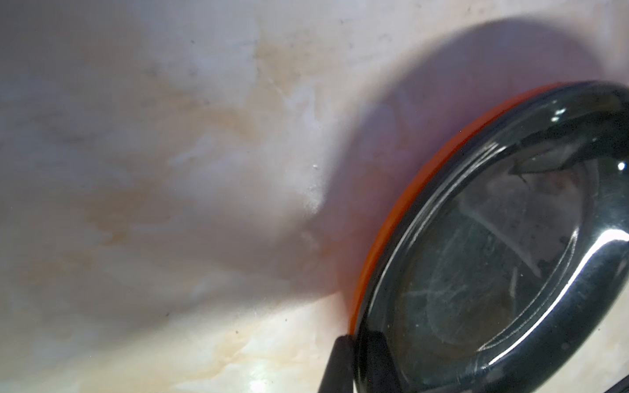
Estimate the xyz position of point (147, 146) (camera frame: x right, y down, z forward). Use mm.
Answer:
(-40, -12, 79)

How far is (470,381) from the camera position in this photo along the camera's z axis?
13.8 cm

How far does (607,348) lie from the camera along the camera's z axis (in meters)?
0.214

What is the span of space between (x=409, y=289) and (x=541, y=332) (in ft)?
0.302

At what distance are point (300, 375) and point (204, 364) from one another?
0.038 metres

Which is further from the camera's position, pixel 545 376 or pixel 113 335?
pixel 545 376

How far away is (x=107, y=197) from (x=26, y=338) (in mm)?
43

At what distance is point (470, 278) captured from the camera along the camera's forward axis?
0.116 metres

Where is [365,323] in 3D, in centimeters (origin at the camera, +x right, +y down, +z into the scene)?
(1.7, 3.7, 9.3)

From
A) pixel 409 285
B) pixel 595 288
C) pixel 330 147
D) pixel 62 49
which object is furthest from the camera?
pixel 595 288

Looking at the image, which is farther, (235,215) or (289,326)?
(289,326)

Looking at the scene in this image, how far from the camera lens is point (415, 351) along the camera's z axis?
0.123 metres

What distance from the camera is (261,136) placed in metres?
0.084

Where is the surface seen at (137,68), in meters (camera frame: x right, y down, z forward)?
(-0.039, -0.027, 0.072)

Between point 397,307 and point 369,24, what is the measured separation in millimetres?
91

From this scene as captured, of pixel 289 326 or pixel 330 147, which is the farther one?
pixel 289 326

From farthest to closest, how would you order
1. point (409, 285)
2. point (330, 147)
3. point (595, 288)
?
point (595, 288) > point (409, 285) > point (330, 147)

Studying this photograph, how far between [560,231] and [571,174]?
0.028 metres

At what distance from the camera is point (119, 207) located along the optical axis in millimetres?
83

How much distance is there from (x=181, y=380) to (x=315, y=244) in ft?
0.204

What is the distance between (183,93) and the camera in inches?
2.99

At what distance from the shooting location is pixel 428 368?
5.05 inches

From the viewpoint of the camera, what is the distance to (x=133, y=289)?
92 mm
